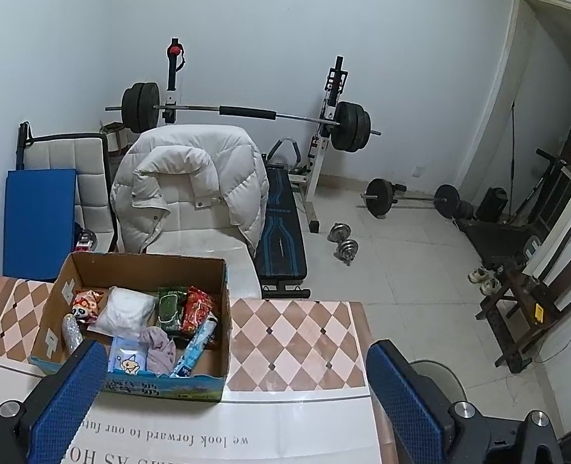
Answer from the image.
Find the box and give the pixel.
(210,382)
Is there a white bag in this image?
Yes
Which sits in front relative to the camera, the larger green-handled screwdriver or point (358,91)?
This image doesn't seem to have a larger green-handled screwdriver in it.
